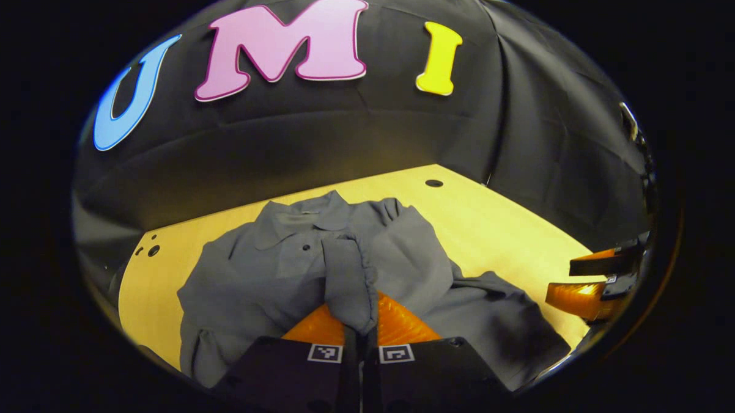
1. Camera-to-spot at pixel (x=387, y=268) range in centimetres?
~25.1 cm.
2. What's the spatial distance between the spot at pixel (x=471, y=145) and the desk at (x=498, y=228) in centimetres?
~40.1 cm.
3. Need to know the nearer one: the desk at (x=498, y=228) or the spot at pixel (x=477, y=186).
The desk at (x=498, y=228).
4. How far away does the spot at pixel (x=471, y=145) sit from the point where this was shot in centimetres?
~61.6 cm.
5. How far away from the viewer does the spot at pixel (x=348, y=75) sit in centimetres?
~33.9 cm.
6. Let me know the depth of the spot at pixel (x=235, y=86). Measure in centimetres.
~24.5 cm.
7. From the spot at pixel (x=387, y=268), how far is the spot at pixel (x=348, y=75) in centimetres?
~43.8 cm.
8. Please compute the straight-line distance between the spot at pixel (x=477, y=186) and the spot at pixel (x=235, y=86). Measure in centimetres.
~72.8 cm.
